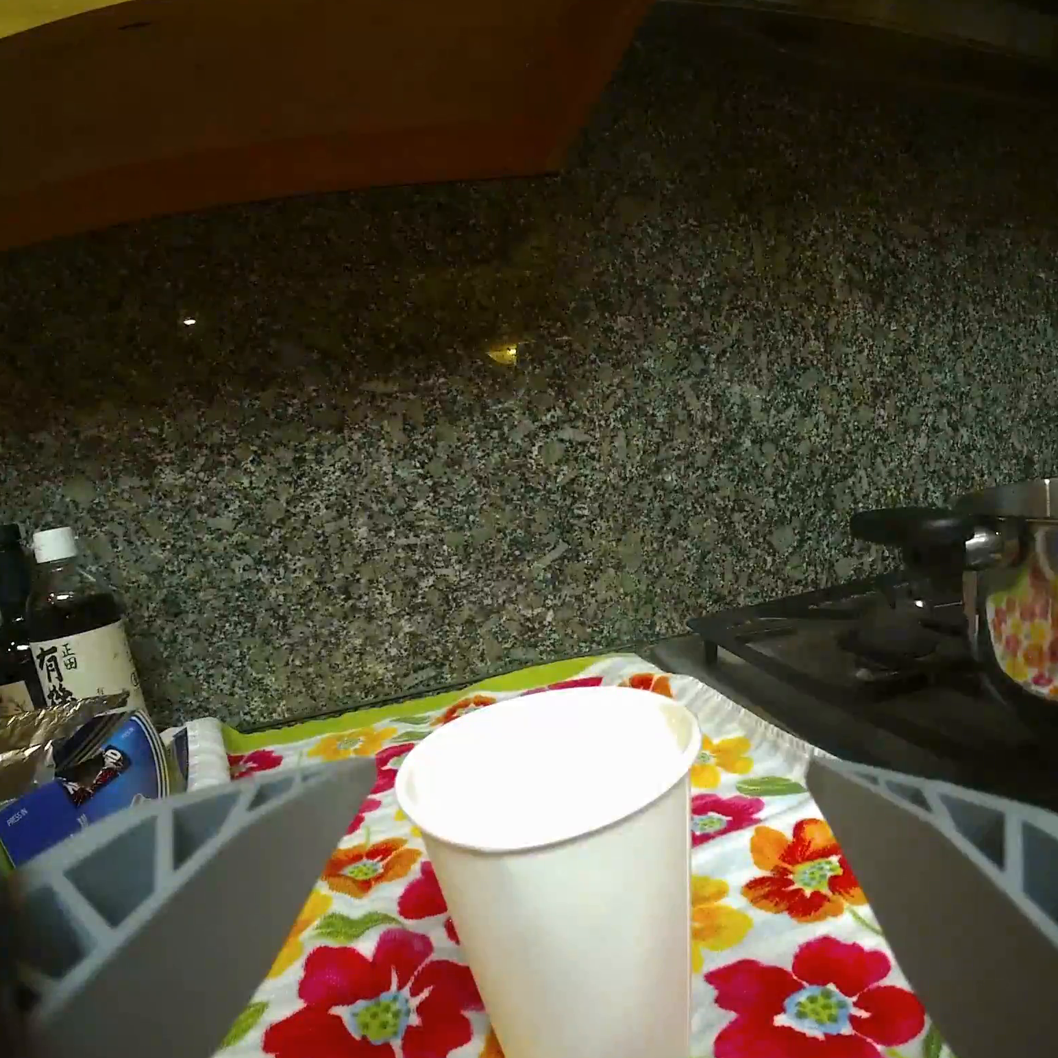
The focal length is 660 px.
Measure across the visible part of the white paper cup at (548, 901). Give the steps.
Real span ≈ 6.4 cm
Endpoints: (445, 898), (690, 907)
Span in pixels = √((690 − 445)² + (907 − 898)²) = 245 px
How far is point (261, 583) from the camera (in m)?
0.568
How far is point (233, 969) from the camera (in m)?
0.076
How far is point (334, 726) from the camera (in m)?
0.559
